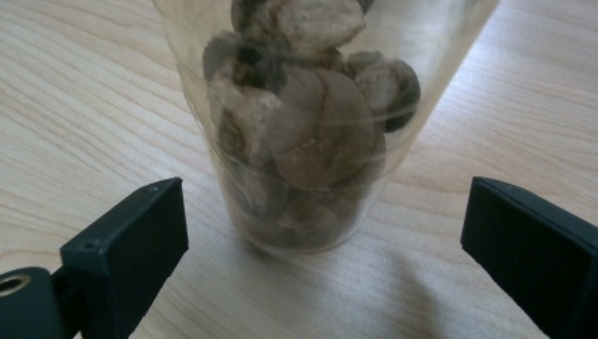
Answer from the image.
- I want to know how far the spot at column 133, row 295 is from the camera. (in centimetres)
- The depth is 6.4 cm.
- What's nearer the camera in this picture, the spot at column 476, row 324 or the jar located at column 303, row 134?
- The jar located at column 303, row 134.
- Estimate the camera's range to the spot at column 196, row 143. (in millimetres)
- Maybe 142 mm.
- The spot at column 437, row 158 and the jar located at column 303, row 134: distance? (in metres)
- Somewhere around 0.103 m.
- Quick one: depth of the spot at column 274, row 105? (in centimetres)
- Estimated at 6.5 cm.
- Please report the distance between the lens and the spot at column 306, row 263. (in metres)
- It's 0.115 m away.
